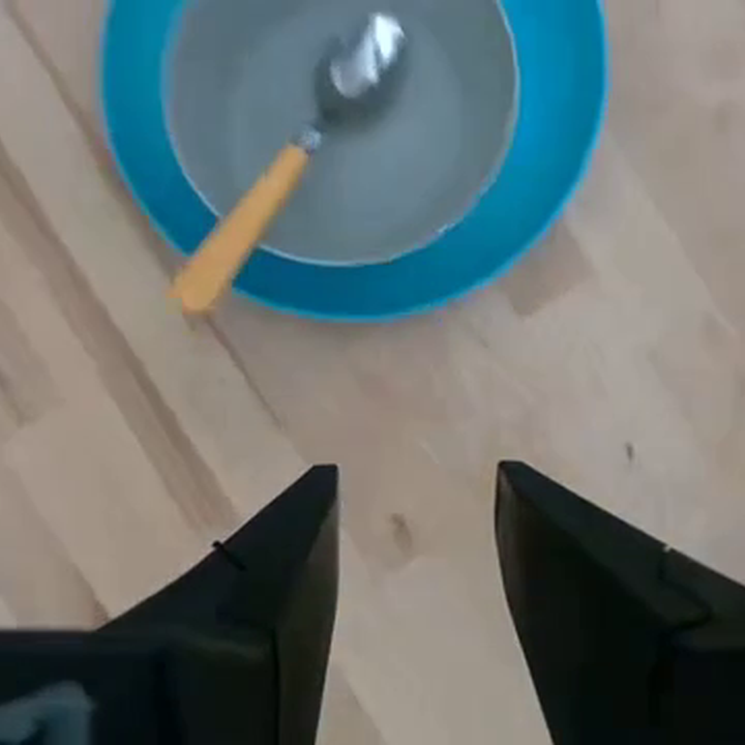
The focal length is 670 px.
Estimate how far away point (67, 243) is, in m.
0.364
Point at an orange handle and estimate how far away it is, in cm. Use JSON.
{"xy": [203, 280], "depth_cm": 28.0}
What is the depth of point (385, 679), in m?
0.370
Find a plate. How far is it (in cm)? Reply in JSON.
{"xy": [385, 290], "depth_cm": 33.9}
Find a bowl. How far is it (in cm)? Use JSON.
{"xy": [404, 164], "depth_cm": 34.9}
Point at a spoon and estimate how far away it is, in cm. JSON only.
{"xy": [359, 65], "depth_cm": 34.9}
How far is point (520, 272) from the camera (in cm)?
36.0
